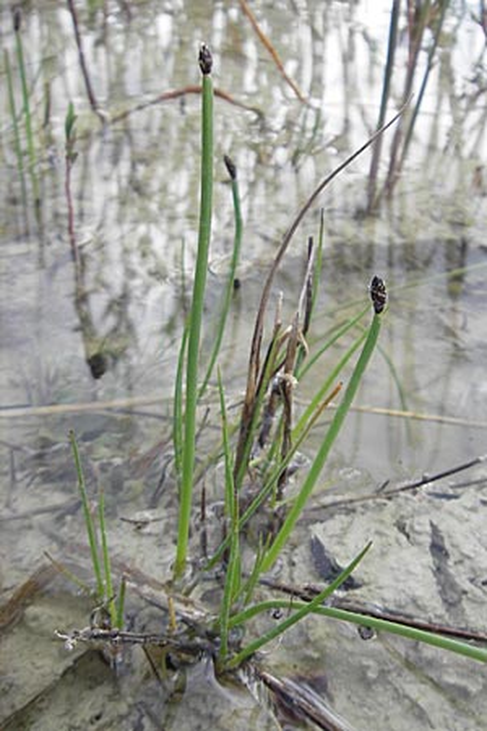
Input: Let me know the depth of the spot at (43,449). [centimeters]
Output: ~33.9 centimeters
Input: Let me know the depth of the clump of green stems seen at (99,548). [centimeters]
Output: ~30.8 centimeters
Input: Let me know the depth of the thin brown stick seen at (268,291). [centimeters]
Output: ~28.6 centimeters
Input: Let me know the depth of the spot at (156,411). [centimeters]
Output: ~35.9 centimeters
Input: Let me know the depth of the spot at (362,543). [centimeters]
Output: ~31.6 centimeters
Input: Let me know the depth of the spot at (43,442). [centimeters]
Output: ~34.2 centimeters
